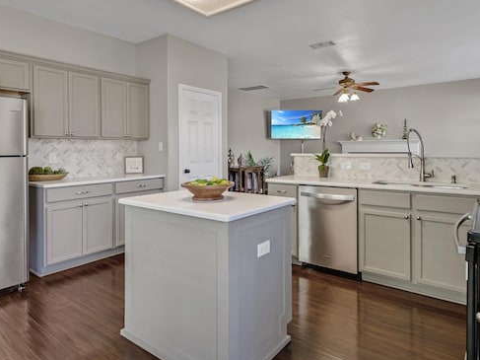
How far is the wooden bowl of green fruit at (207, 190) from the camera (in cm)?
198.8
